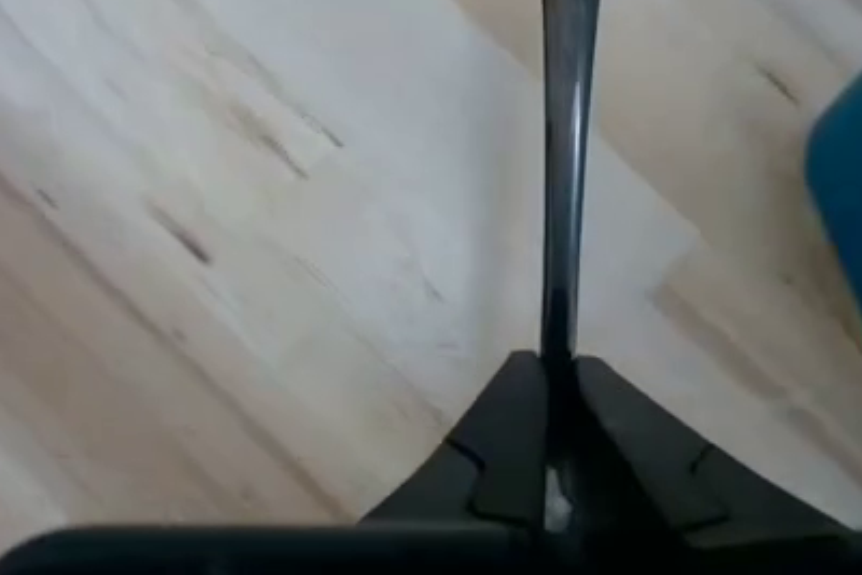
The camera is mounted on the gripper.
Does the TCP fall short of the thin dark utensil at column 557, row 132 after 4 cm along its heading? no
Determine the lateral and vertical displacement of the end effector required to align it with the thin dark utensil at column 557, row 132 in the end effector's frame. Answer in a sentence. Relative to where the gripper currently aims, the thin dark utensil at column 557, row 132 lies 0.1 cm to the left and 3.7 cm up.
